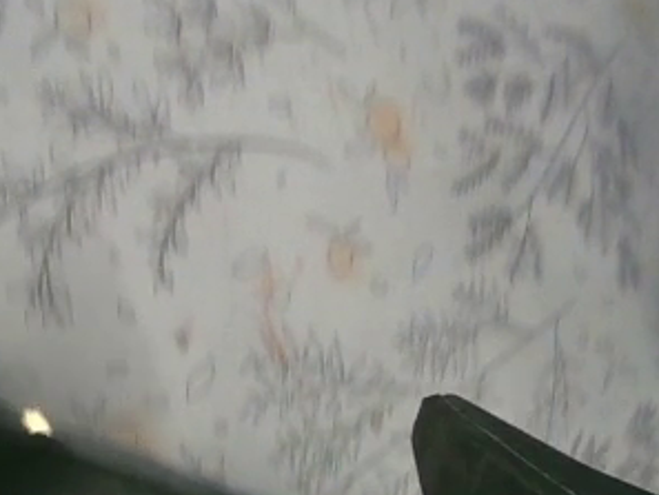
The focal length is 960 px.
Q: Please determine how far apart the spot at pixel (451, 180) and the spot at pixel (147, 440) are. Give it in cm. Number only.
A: 12.3
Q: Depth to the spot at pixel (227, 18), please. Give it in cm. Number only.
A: 23.8
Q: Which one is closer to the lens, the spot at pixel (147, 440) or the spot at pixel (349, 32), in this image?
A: spot at pixel (147, 440)
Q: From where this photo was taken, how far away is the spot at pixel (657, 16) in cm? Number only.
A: 36.7
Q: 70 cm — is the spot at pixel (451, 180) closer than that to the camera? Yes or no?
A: Yes.
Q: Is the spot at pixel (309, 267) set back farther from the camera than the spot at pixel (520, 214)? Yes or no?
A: No.
